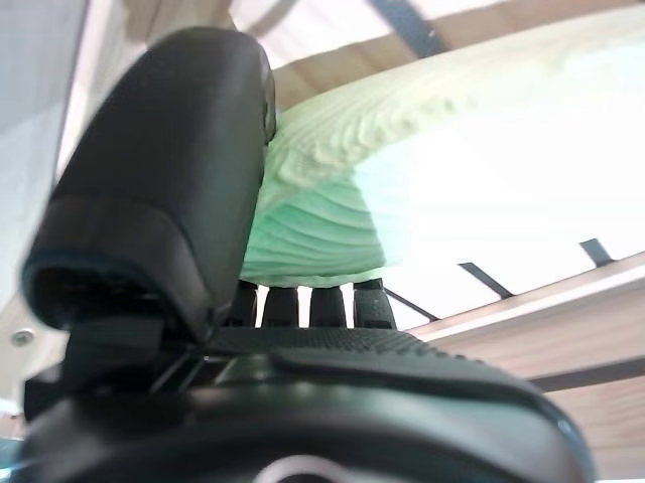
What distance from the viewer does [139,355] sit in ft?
0.17

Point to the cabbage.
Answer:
(422, 150)

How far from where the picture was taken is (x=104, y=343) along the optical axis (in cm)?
5.2

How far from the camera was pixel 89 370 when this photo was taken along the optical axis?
5.0cm

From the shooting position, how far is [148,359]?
0.05m

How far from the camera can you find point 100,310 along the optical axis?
5.4 centimetres

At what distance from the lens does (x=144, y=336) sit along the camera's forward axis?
0.05 m
